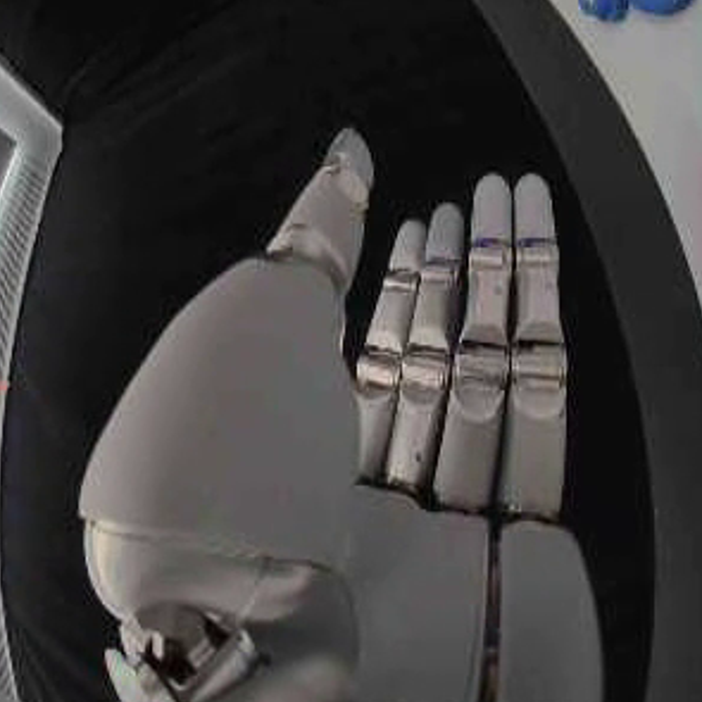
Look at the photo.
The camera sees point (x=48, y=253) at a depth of 36.1 in.
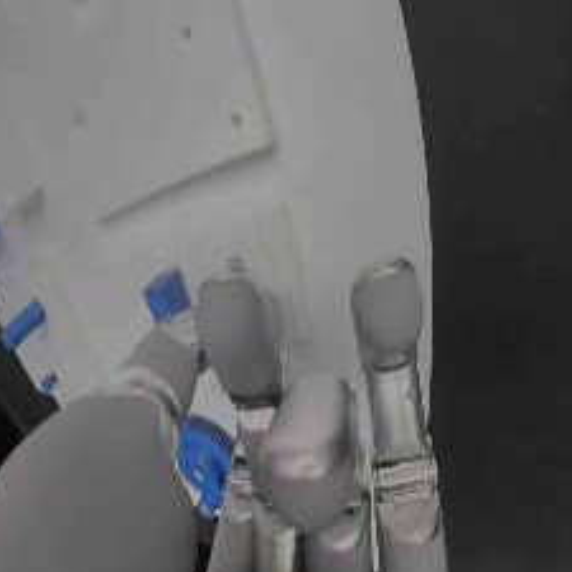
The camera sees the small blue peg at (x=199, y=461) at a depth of 8.0 in.
